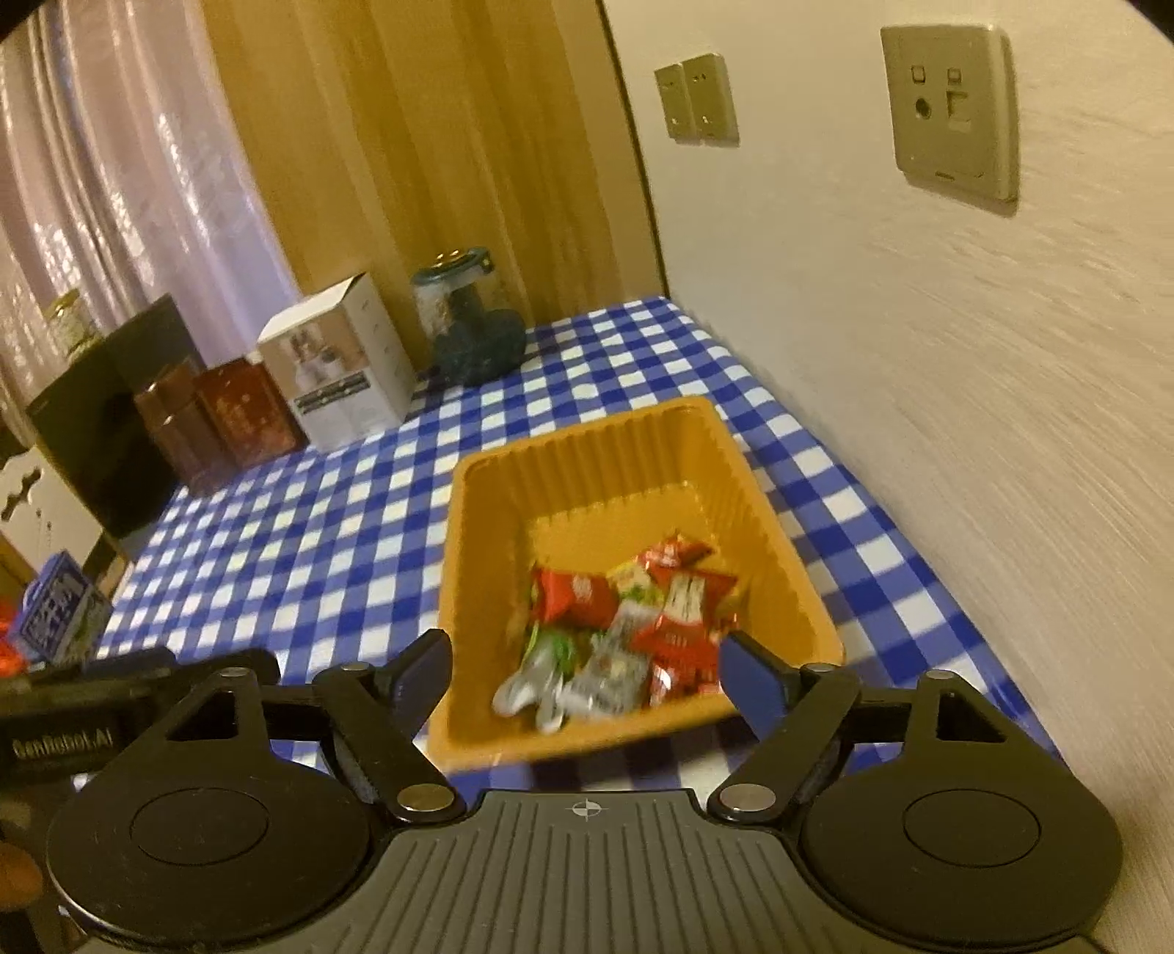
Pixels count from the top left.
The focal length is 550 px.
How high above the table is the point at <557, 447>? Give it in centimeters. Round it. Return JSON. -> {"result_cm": 6}
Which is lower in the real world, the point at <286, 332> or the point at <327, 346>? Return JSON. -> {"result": "point at <327, 346>"}
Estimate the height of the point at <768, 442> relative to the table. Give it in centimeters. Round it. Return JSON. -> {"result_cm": 0}
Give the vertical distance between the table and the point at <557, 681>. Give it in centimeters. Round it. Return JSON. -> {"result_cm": 2}
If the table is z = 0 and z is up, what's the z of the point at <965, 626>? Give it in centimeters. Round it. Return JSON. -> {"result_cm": 0}
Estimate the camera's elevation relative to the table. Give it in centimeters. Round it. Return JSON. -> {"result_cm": 30}
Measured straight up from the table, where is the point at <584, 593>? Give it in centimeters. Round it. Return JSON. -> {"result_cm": 4}
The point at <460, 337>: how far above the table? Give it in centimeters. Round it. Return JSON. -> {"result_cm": 7}
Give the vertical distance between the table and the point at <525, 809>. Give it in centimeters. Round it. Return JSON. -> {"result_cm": 24}
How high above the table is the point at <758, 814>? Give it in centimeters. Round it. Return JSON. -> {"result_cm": 23}
